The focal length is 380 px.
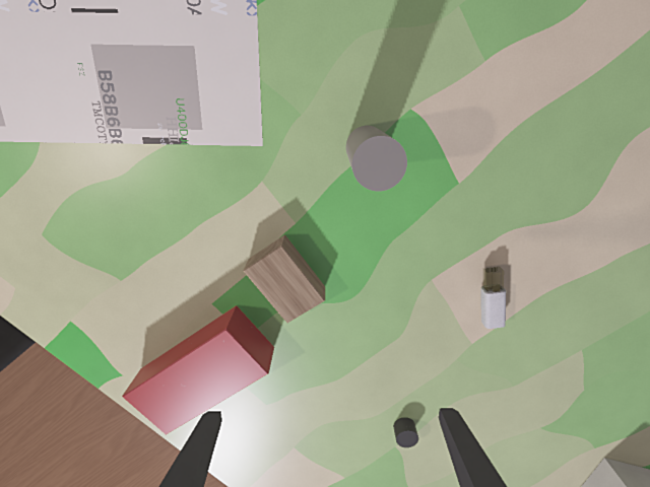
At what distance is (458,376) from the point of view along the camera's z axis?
0.989ft

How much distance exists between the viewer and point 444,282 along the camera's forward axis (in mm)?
271

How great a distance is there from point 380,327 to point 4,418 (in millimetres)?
1411

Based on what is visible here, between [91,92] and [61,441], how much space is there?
1371mm

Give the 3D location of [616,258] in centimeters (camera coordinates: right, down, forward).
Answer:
(20.2, 1.0, 26.4)

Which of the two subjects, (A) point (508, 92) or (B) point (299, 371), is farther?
(B) point (299, 371)

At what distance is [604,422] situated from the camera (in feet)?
1.041

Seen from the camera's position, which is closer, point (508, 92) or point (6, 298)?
point (508, 92)

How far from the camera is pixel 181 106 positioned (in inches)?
9.04

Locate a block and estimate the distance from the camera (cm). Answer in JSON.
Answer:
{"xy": [285, 279], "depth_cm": 24.8}

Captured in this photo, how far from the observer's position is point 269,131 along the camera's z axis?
0.770 ft

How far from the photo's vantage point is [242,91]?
226 mm

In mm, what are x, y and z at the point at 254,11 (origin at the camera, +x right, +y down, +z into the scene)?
(-39, -129, 211)

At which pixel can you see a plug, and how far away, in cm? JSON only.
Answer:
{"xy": [494, 298], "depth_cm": 26.2}

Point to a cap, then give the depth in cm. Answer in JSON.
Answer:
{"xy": [405, 432], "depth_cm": 30.4}

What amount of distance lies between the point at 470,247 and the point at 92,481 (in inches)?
59.91

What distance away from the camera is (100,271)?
27.0 cm

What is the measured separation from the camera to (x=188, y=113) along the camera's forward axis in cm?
23.1

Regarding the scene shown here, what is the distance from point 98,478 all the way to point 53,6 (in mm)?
1488

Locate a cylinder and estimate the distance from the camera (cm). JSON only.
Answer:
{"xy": [376, 158], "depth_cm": 17.5}

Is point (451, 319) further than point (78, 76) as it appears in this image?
Yes
